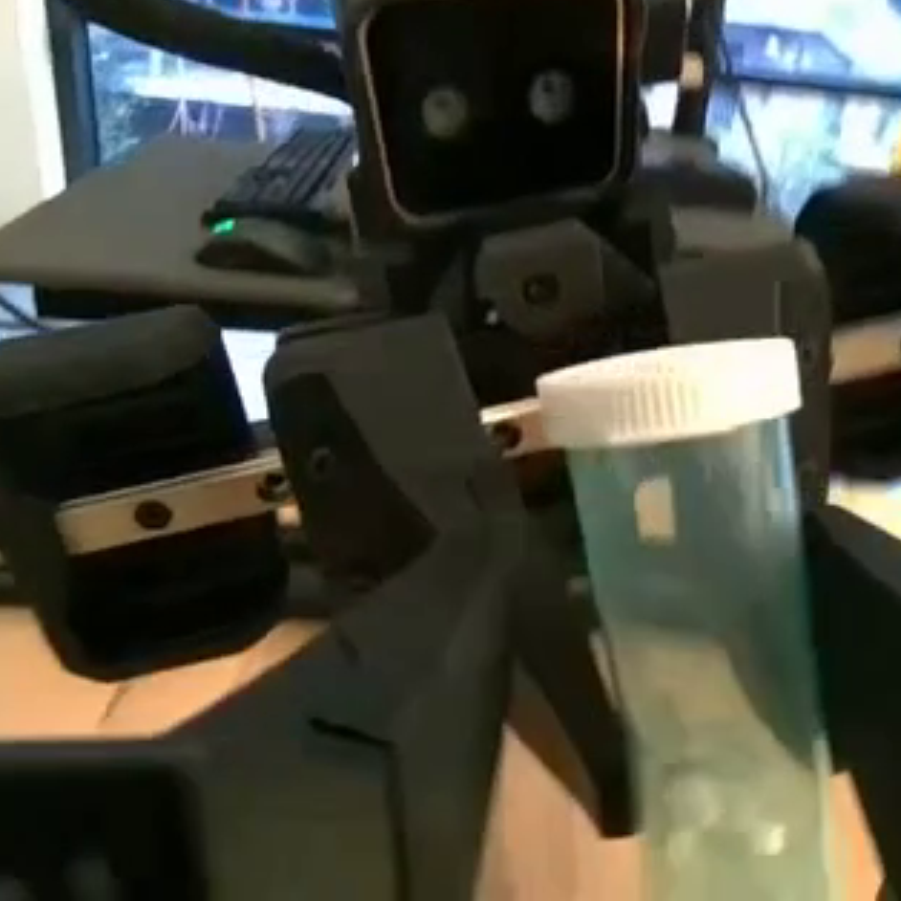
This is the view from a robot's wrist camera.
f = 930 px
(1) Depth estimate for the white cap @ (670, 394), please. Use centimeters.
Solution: around 8.7 centimeters
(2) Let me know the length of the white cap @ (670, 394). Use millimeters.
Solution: around 26 millimeters
